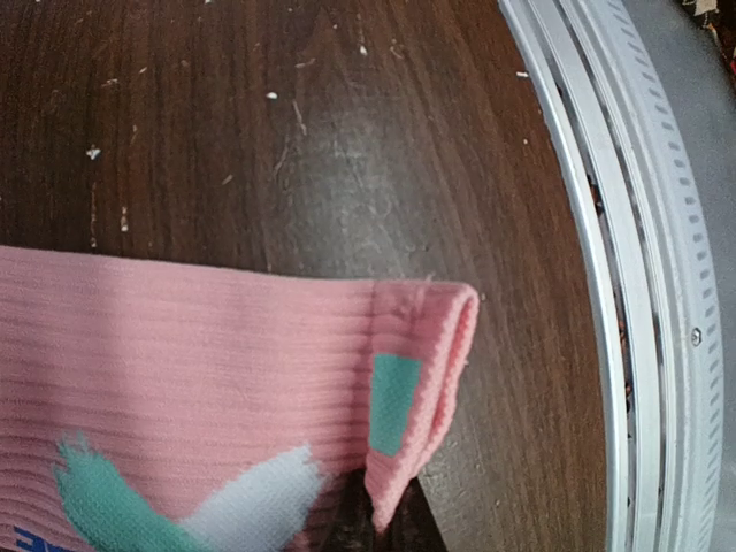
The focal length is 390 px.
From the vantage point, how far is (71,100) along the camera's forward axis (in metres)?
0.077

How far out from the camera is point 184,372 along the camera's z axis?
7.4cm

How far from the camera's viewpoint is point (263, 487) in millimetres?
78

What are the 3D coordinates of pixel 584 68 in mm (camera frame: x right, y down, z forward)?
(102, -108, 151)

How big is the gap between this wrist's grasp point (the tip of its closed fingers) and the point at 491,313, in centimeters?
6.1

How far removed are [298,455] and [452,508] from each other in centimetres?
5.6

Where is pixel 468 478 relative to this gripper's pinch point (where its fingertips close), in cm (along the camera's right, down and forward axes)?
(2.7, 0.7, 1.6)

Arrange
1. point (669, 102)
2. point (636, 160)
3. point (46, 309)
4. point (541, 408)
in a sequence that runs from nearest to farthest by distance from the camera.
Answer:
point (46, 309)
point (541, 408)
point (636, 160)
point (669, 102)

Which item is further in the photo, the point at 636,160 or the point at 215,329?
the point at 636,160

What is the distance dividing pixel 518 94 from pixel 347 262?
98mm

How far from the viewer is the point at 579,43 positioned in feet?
0.503

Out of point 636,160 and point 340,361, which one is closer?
point 340,361

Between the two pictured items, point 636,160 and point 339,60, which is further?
point 636,160

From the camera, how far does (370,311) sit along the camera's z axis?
3.73 inches

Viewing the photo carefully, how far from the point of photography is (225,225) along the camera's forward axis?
91mm

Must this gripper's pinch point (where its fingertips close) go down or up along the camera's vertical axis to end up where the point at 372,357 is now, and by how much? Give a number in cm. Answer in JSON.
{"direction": "up", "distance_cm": 3.6}

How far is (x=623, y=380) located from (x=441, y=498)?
9.5cm

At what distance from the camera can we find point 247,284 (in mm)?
85

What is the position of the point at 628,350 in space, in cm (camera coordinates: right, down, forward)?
(10.8, 2.7, 14.1)

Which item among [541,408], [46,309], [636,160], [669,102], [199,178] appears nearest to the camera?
[46,309]

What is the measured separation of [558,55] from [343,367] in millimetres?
167

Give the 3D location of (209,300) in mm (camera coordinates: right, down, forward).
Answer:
(-37, 3, 79)

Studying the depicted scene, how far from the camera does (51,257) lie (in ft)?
0.221

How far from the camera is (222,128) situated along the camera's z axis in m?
0.092

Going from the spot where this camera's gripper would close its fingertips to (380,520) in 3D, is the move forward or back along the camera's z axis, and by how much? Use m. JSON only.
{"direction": "back", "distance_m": 0.018}

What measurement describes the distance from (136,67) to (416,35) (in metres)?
0.094

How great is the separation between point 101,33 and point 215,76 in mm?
44
